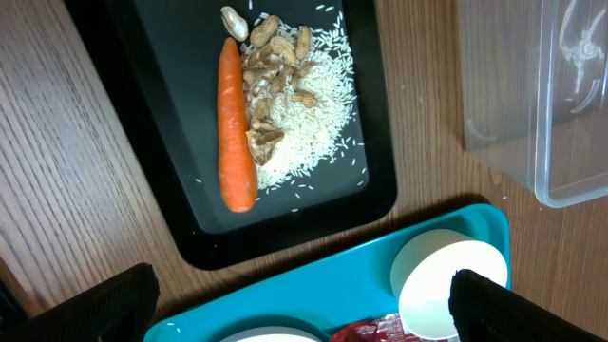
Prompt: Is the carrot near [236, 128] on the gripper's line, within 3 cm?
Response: No.

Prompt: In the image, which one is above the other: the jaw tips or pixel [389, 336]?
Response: In the image, the jaw tips are above pixel [389, 336].

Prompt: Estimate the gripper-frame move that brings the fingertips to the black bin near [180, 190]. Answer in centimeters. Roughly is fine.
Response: Go 11 cm left, 6 cm down and 16 cm forward.

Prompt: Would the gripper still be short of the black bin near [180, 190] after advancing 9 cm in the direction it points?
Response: Yes.

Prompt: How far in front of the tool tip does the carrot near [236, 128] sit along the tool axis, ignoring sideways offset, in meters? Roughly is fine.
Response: 0.16 m ahead.

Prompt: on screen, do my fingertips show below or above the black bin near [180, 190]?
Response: The fingertips appear below the black bin near [180, 190] in the picture.

